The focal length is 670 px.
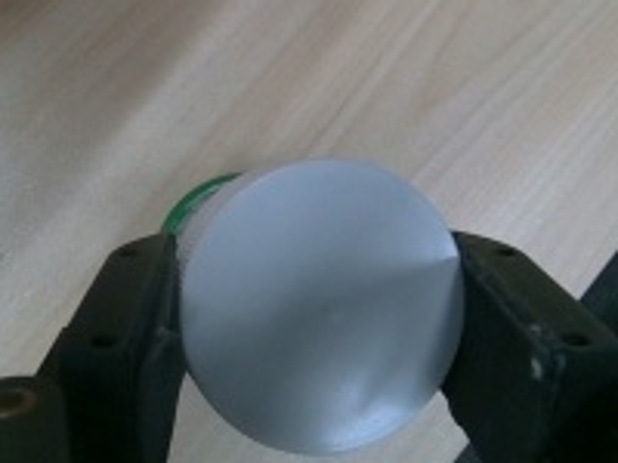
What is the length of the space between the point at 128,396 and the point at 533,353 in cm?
4.4

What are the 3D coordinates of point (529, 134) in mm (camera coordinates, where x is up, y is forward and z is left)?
(26, 188, -59)

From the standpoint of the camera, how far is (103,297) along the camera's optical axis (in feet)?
0.267

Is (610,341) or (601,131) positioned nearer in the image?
(610,341)

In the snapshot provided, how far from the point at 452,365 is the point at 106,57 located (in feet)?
0.336

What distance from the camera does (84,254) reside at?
0.493 feet

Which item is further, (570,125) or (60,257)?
(570,125)

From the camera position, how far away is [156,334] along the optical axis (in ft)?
0.256

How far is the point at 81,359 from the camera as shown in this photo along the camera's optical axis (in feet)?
0.222

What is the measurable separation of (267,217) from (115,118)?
3.07 inches

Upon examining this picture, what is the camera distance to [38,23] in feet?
0.469

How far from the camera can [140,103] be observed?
15.2 centimetres

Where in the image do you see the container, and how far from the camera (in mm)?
[319,307], 86 mm

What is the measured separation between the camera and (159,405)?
7.9 cm

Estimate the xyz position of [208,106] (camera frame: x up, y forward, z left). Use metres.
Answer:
(0.030, 0.158, 0.024)

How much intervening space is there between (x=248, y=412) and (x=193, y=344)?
0.011 meters

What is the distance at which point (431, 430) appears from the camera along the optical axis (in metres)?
0.185

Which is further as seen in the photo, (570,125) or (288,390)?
(570,125)
